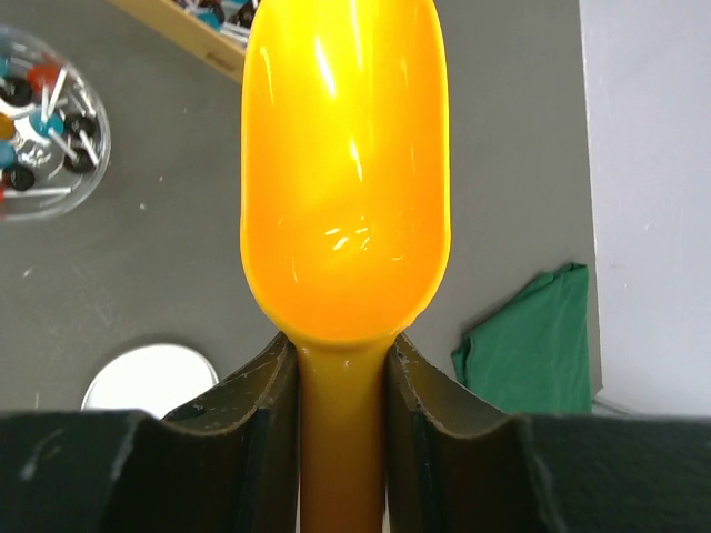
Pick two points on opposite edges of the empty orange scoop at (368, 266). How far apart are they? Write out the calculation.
Physical size ≈ 5.4 cm
Edge pixels: (243, 266), (446, 266)
Apparent size = 446 − 243 = 203 px
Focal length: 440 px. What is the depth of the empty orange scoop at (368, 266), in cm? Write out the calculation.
Depth = focal length × physical size ÷ apparent size = 440 × 5.4 ÷ 203 = 11.7 cm
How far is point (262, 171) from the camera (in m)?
0.11
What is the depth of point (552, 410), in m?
0.56
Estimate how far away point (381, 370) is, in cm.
11.6
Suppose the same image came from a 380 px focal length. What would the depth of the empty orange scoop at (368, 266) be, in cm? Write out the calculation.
Depth = focal length × physical size ÷ apparent size = 380 × 5.4 ÷ 203 = 10.1 cm
